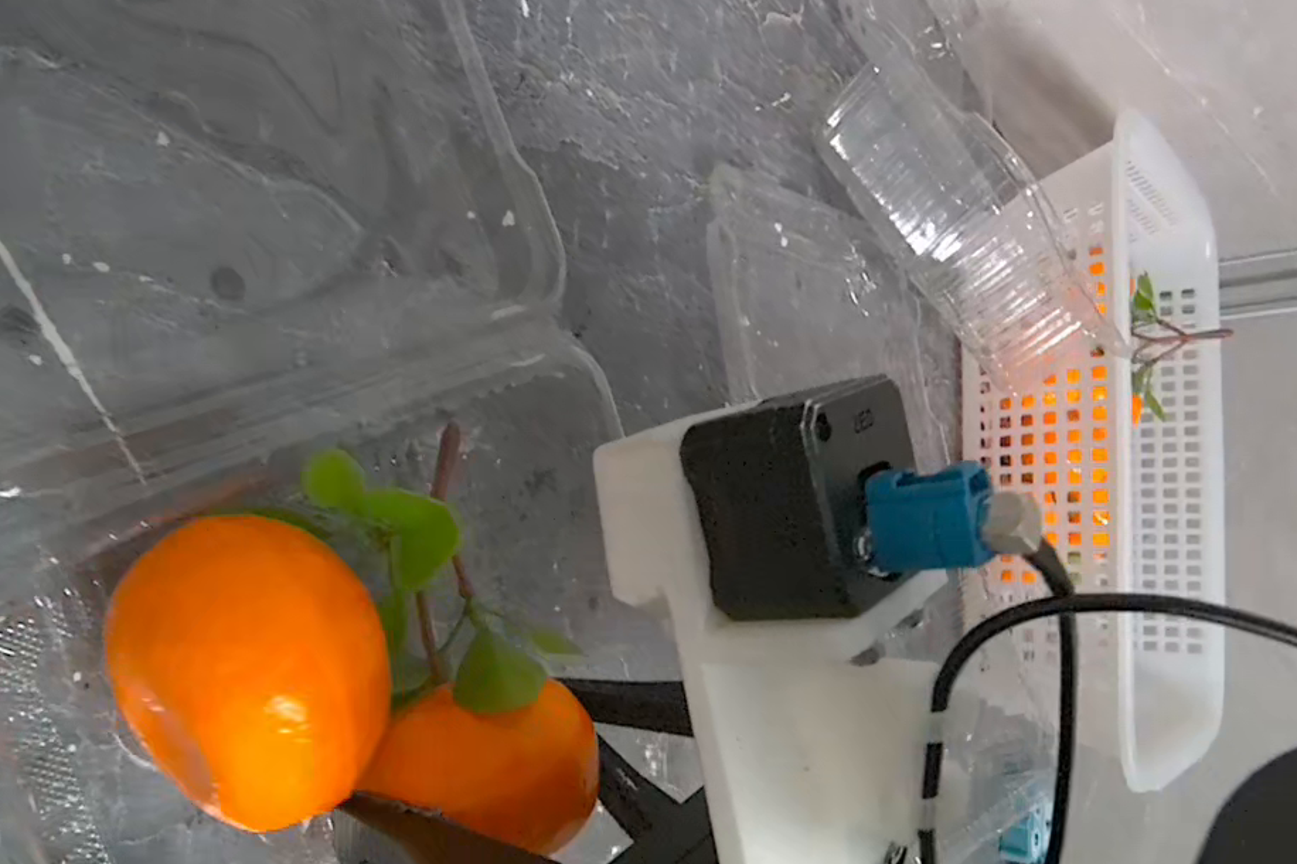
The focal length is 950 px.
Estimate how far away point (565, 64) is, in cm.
33.6
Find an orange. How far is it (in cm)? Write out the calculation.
Pixel: (247, 631)
Endpoints: (143, 556), (359, 772)
Span in pixels = √((359 - 143)² + (772 - 556)²) = 305 px
True span ≈ 6.0 cm
Depth = focal length × true span / span in pixels = 950 × 6.0 / 305 = 18.7 cm
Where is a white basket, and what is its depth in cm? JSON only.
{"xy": [1161, 483], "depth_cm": 68.9}
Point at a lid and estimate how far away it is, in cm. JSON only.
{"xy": [29, 17], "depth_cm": 20.9}
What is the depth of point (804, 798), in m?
0.157
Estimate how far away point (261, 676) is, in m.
0.185
